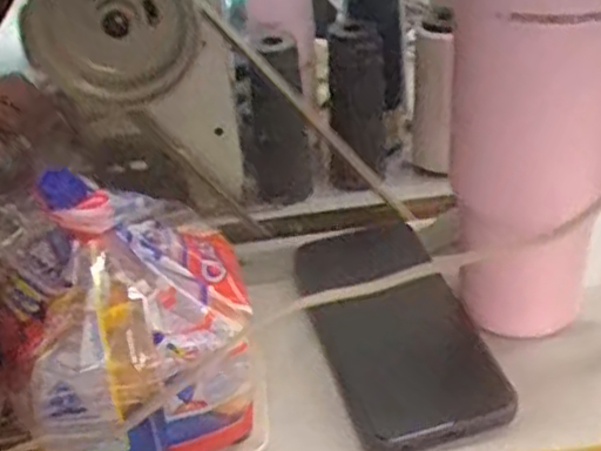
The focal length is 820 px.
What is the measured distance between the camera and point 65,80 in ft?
1.713

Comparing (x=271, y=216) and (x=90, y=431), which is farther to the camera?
(x=271, y=216)

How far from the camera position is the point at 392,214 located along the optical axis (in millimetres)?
570

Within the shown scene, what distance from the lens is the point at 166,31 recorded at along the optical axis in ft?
1.509

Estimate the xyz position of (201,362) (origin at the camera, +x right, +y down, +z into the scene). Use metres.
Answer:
(-0.045, 0.062, 0.373)

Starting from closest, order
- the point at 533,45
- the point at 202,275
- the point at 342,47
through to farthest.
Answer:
the point at 533,45, the point at 202,275, the point at 342,47

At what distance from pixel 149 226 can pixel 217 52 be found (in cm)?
13.7

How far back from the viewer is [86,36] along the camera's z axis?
18.16 inches

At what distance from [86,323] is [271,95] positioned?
25.4 centimetres

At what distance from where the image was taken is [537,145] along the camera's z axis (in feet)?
1.259

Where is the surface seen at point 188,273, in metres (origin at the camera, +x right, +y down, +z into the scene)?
(-0.054, 0.023, 0.396)

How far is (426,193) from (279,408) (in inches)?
9.08

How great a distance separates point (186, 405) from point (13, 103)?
0.309 metres

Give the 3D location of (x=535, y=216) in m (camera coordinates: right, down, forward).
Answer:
(0.118, -0.004, 0.406)

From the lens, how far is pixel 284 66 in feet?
1.762

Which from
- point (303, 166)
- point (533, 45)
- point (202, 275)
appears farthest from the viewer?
point (303, 166)

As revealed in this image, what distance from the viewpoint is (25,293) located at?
391 mm

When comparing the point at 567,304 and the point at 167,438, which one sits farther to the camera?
the point at 567,304

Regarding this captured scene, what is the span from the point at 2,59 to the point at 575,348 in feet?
2.012

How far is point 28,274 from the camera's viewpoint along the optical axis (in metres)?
0.387

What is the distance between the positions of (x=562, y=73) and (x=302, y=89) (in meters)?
0.229

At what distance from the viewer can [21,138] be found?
60.5 centimetres

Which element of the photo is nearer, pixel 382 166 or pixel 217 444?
pixel 217 444
